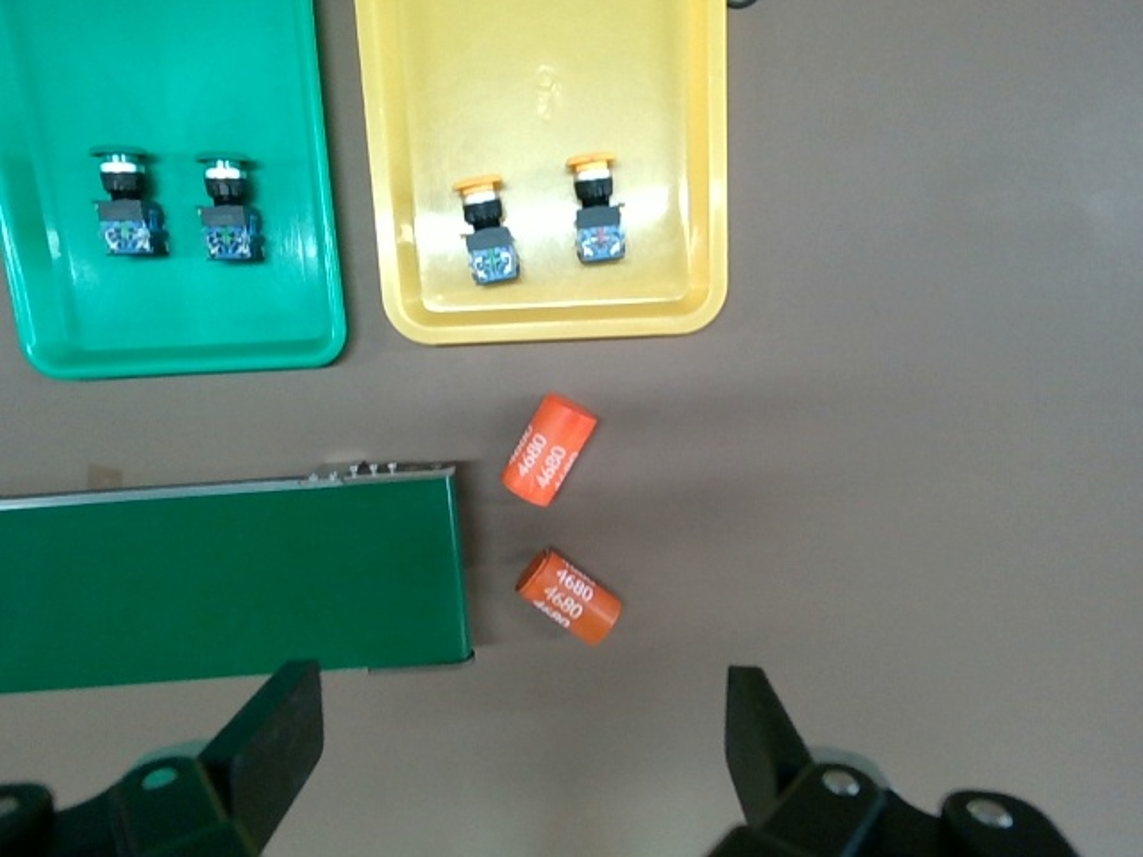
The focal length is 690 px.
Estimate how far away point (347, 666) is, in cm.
53.6
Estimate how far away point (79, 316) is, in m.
0.552
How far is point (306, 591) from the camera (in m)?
0.526
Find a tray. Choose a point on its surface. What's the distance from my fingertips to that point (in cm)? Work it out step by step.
Where the fingertips would meet: at (530, 682), depth ~ 16.4 cm
Tray: at (506, 88), depth ~ 52.6 cm
Forward = object depth - fingertip depth = 52.6 - 16.4 = 36.2 cm
Right of the fingertips ~ -4.3 cm
Down from the fingertips ~ -32.2 cm
Distance = sqrt(forward**2 + right**2 + down**2) = sqrt(36.2**2 + (-4.3)**2 + (-32.2)**2) = 48.6 cm
